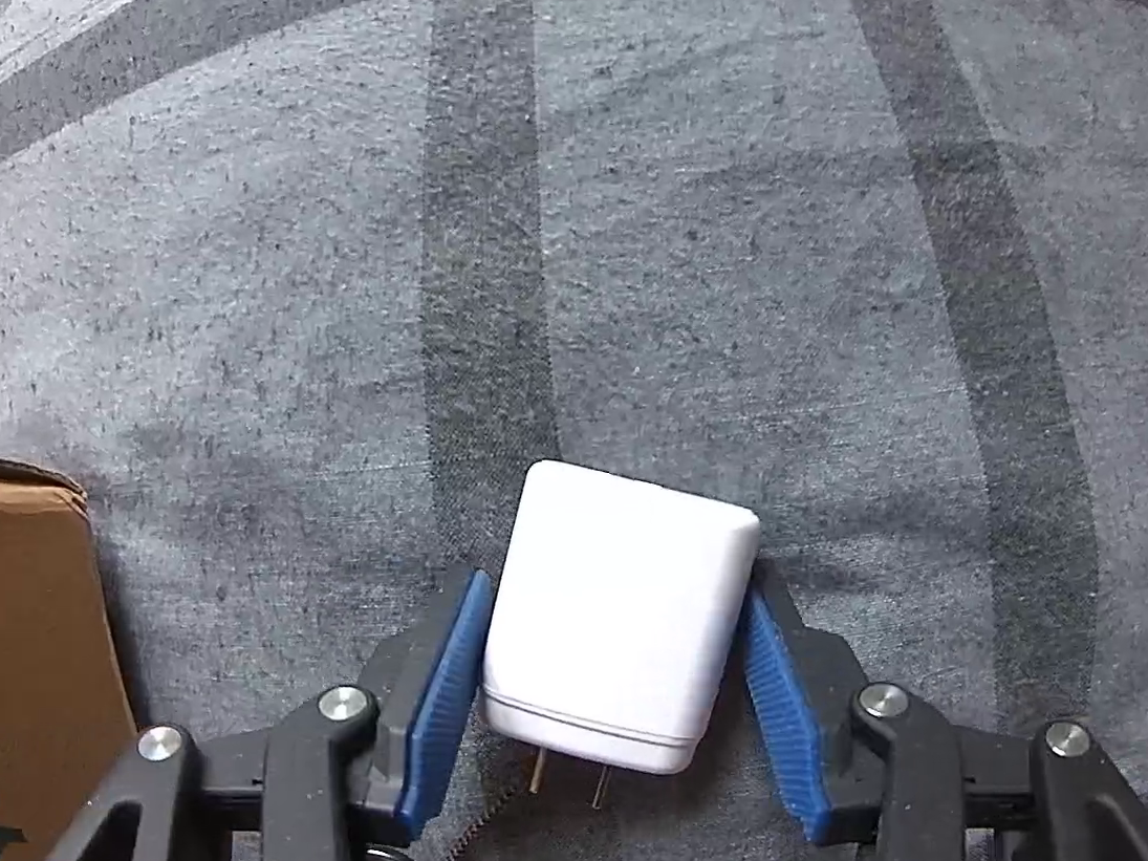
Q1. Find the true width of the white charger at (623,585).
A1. Around 4.0 centimeters across.

